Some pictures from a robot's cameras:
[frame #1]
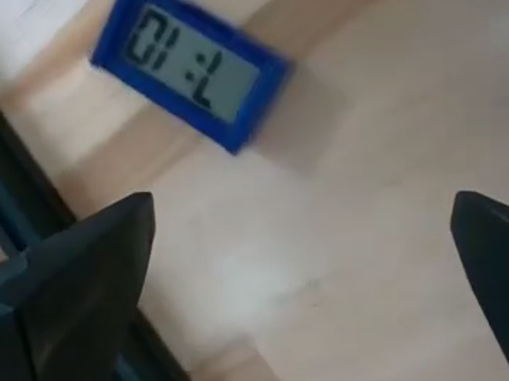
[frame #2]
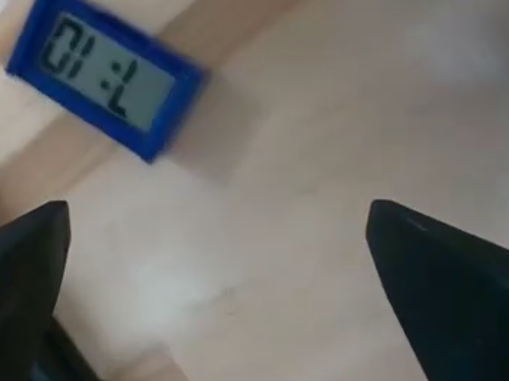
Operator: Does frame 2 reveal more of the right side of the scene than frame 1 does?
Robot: Yes
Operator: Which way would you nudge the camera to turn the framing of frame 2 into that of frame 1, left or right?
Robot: Left
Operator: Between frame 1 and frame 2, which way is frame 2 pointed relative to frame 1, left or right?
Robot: Right
